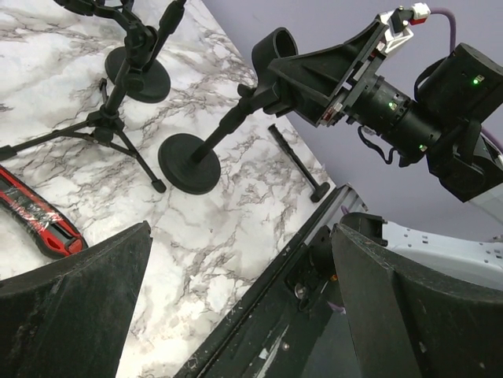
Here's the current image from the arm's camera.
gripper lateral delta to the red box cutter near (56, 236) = left 20.5 cm
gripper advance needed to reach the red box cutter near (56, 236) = 9.3 cm
